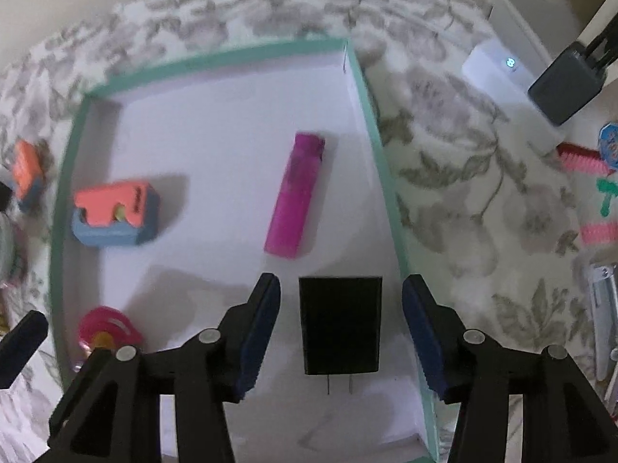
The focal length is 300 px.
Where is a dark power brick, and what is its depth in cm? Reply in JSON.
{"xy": [566, 88], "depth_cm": 16.7}
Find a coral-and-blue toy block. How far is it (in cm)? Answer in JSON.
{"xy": [115, 217], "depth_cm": 15.0}
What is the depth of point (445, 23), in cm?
27.0
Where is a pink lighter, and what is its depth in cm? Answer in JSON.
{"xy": [297, 196], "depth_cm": 17.5}
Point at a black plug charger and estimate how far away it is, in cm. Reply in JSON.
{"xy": [340, 325], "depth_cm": 13.5}
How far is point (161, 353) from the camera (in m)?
0.07
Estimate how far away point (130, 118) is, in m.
0.20
